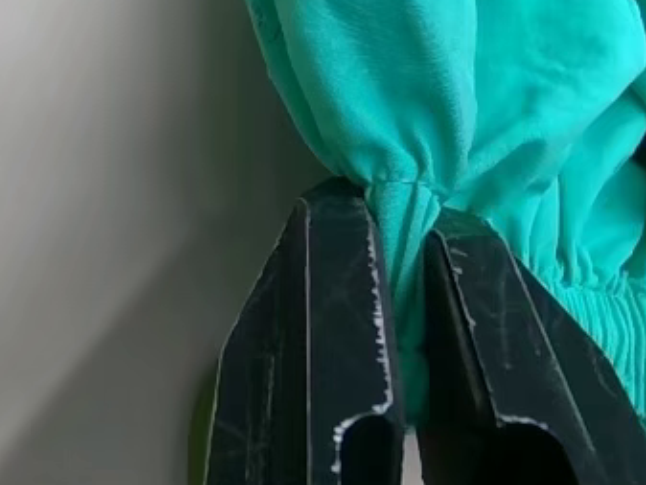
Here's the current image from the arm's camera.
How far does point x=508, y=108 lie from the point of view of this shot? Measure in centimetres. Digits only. 9.7
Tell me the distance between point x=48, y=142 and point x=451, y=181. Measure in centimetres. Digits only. 6.0
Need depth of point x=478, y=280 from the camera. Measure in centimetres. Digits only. 7.1
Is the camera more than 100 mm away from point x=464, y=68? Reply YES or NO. NO
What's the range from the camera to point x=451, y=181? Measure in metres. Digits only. 0.084
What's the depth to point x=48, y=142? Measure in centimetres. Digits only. 10.9
